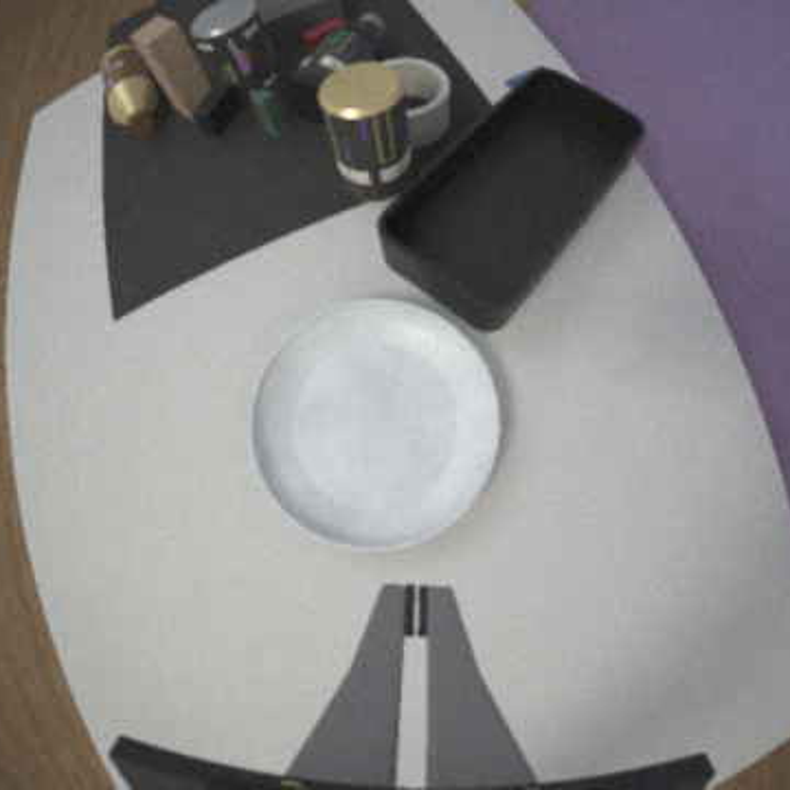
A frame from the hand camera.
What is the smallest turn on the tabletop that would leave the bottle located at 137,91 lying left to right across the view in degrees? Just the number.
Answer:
60
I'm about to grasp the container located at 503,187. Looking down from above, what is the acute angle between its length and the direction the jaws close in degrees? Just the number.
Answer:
53
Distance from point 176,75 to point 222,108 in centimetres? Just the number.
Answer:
7
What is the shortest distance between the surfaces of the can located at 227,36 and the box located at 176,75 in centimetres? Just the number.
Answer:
1
